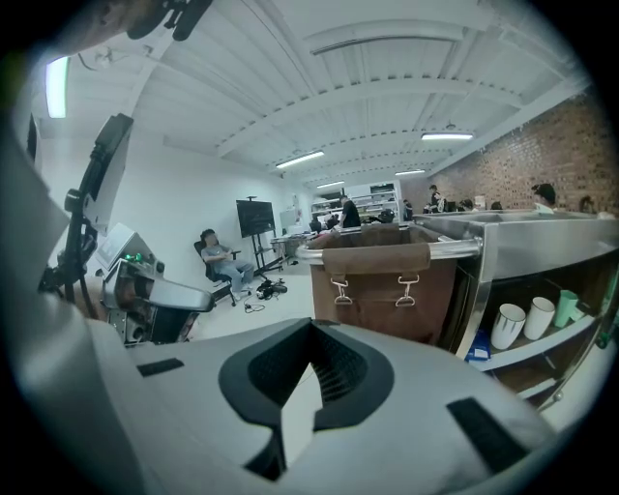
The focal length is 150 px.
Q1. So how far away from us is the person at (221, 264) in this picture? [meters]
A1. It's about 2.381 meters away.

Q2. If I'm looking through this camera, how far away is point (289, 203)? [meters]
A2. It's 5.095 meters away.

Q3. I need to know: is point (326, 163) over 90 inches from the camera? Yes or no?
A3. yes

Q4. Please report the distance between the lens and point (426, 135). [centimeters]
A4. Around 243.3 centimeters.

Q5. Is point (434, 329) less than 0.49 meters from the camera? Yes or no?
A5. yes

